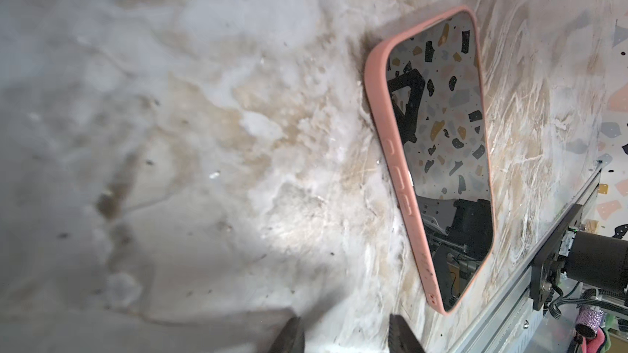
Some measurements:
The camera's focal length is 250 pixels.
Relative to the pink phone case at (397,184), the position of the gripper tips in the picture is lower.
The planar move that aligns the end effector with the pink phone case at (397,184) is 2 centimetres to the right and 4 centimetres up.
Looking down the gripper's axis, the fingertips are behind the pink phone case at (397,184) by 4 centimetres.
